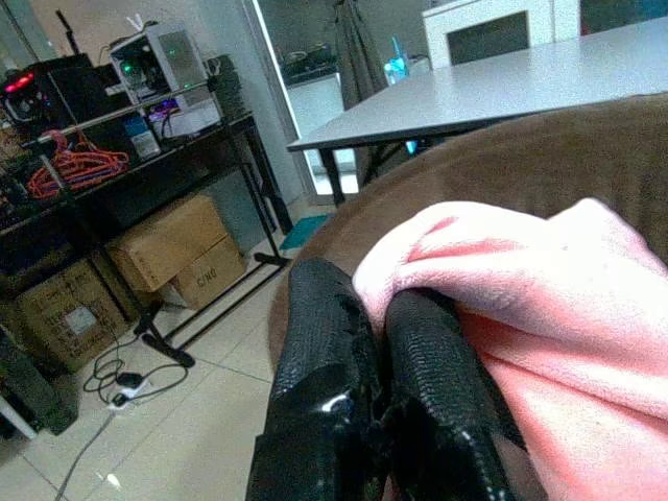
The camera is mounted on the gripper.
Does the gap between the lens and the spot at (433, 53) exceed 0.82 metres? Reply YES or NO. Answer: YES
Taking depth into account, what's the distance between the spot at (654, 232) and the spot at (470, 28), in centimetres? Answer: 95.3 centimetres
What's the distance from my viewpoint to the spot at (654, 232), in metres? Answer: 0.512 metres
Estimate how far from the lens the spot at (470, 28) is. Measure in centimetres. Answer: 123.2 centimetres
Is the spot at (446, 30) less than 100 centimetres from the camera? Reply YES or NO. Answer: NO
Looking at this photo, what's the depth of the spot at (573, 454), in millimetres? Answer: 88 millimetres
